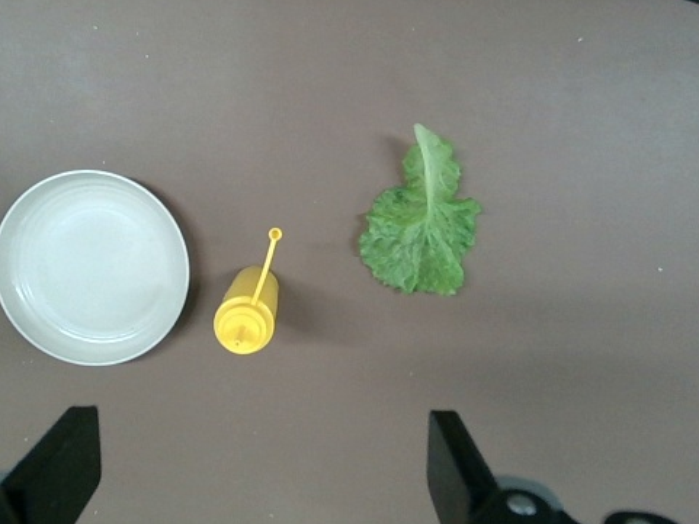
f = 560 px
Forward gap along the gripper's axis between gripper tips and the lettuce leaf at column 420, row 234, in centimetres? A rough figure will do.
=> 39 centimetres
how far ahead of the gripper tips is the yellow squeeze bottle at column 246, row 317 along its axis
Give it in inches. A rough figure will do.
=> 10 inches
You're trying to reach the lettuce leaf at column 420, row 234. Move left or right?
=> Right
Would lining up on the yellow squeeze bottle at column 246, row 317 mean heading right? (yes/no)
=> No
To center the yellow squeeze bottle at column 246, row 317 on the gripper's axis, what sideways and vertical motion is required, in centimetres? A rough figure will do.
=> Left 3 centimetres, down 5 centimetres
